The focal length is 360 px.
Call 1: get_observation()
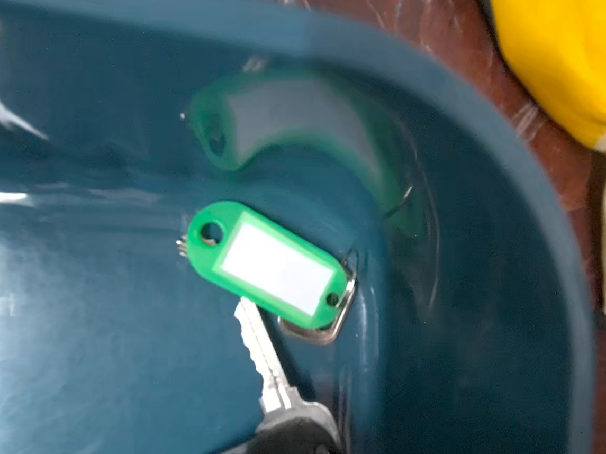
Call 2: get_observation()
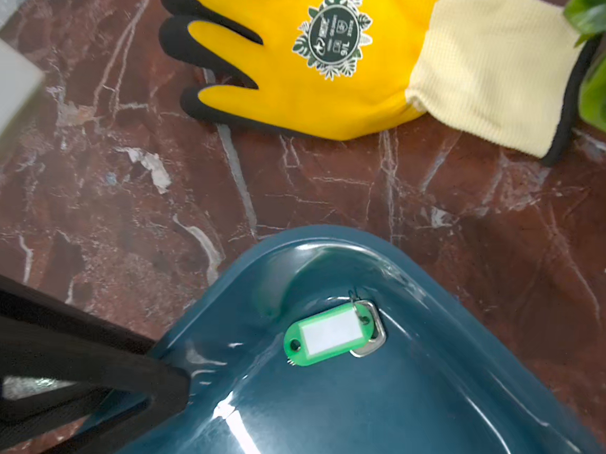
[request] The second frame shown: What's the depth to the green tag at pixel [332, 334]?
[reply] 182 mm
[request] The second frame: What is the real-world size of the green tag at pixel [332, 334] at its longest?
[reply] 49 mm
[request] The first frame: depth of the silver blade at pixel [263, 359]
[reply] 107 mm
